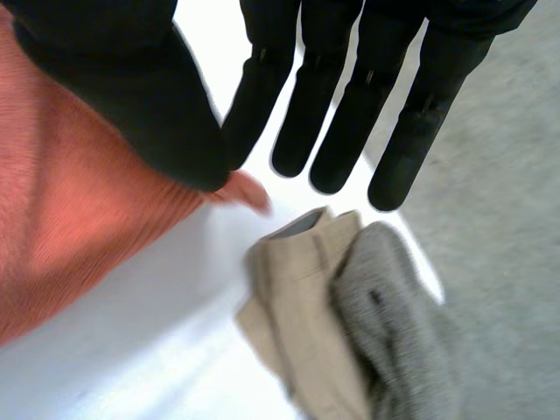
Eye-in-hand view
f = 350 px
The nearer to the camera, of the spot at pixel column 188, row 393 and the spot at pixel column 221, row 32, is the spot at pixel column 188, row 393.
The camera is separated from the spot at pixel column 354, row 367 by 11.5 in.
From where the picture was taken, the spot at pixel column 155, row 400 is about 9.5 in away.
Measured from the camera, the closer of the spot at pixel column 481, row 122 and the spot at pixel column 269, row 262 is the spot at pixel column 269, row 262.
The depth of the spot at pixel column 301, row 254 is 12.0 in.
